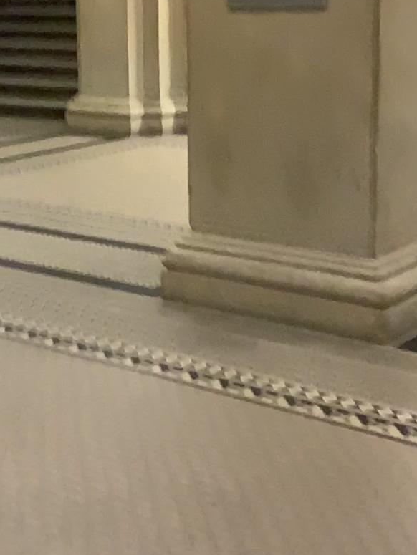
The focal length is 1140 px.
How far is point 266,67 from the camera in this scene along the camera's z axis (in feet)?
13.8

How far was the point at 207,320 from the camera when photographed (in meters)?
4.40

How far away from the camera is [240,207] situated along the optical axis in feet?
14.5

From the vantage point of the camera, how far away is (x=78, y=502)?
2.94 metres

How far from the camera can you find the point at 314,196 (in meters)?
4.22

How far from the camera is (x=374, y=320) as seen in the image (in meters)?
4.21

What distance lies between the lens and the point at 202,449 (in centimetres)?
327
